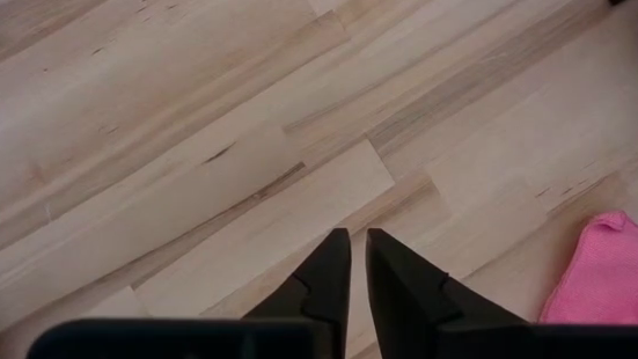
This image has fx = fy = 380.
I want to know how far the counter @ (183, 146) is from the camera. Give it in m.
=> approximately 0.275 m
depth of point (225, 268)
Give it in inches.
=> approximately 10.9 in
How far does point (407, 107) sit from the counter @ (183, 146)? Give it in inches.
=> approximately 6.8 in
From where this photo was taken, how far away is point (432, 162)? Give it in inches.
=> approximately 11.6 in
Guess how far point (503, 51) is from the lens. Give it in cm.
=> approximately 30.0 cm
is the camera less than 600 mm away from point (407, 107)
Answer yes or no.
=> yes
